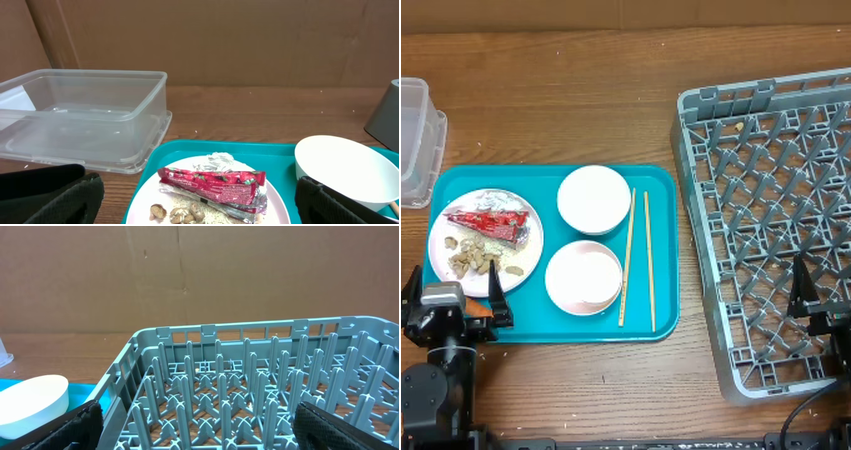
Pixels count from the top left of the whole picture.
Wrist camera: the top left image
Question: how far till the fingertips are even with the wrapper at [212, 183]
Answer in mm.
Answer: Approx. 109 mm.

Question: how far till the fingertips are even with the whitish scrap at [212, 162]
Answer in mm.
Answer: Approx. 153 mm.

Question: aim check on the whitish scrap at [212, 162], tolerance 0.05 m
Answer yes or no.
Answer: No.

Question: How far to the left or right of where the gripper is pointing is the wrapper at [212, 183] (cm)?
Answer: Right by 1.4 cm.

